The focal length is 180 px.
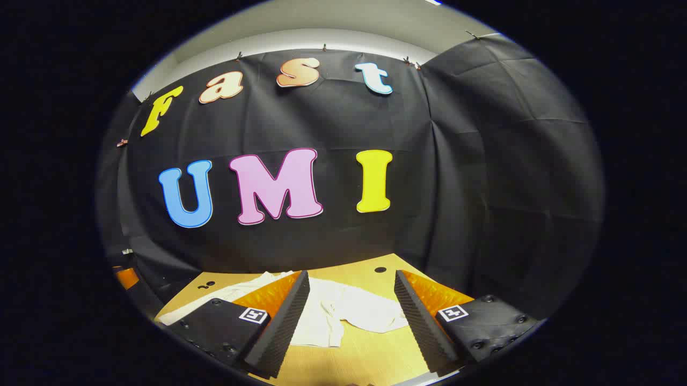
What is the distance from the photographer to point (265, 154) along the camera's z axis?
0.615 meters

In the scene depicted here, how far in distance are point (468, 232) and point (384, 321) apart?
60.8 cm

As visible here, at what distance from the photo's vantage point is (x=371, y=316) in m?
0.394

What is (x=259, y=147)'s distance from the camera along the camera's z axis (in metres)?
0.605

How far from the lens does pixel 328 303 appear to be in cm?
47.9

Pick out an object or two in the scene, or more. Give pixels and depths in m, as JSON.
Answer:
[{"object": "garment", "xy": [343, 314], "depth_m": 0.414}, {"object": "sleeve", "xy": [376, 316], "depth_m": 0.394}]

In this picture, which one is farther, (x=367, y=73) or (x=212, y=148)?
(x=367, y=73)

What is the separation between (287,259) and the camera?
2.404 feet

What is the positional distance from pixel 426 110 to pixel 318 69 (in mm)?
642

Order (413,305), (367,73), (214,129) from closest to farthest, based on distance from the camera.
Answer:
(413,305) → (214,129) → (367,73)

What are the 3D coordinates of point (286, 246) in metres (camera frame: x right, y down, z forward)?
(-0.262, 0.251, 0.714)

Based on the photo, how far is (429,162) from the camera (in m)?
0.793

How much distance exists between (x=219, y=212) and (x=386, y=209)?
2.531ft

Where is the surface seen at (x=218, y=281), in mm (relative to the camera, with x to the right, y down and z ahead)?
(-634, 477, 581)

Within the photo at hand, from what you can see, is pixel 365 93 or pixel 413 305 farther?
pixel 365 93

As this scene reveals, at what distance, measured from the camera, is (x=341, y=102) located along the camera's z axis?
0.669 m

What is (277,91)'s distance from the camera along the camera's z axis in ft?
1.924

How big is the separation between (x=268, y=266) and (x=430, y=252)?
0.856 m
